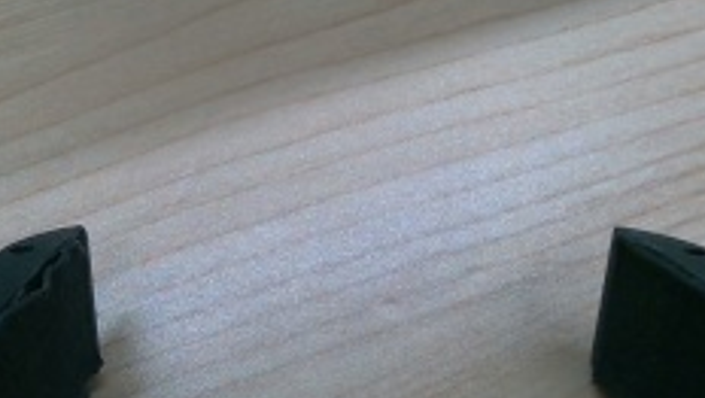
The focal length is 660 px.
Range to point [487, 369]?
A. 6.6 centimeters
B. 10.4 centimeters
B
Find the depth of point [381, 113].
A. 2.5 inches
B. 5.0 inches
B
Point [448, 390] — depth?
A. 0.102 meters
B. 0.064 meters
A
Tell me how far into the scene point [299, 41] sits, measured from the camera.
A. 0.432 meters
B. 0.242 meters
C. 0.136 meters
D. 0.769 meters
C
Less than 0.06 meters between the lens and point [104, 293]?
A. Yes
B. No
B
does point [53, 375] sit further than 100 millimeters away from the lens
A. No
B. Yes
A
